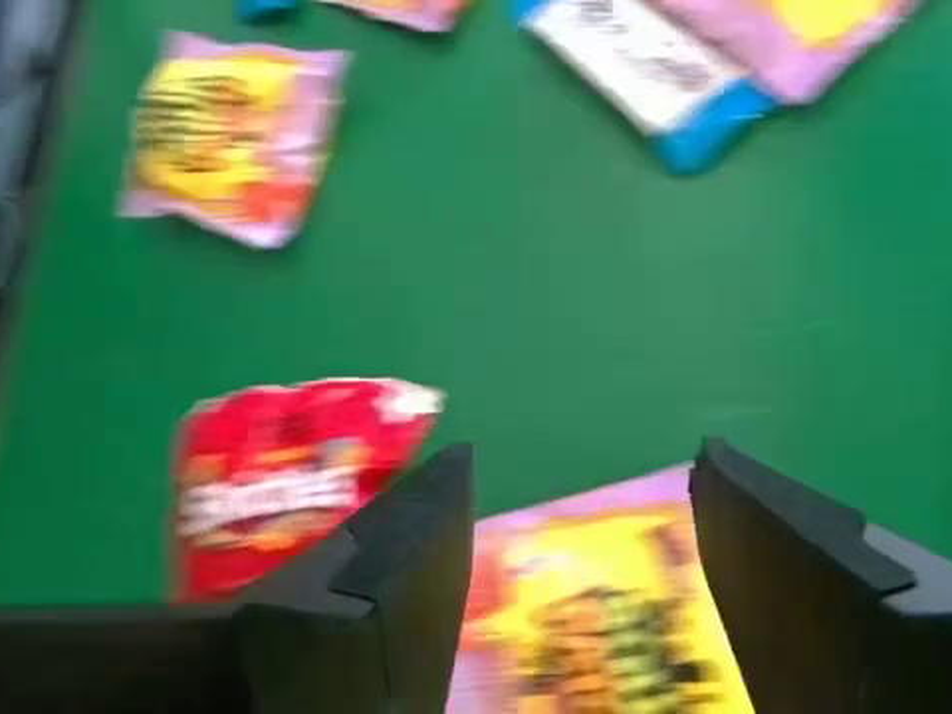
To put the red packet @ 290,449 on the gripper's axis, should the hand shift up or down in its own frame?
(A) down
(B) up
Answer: A
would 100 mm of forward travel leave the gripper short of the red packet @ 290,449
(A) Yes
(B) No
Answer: B
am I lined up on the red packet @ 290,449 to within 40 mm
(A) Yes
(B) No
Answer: B
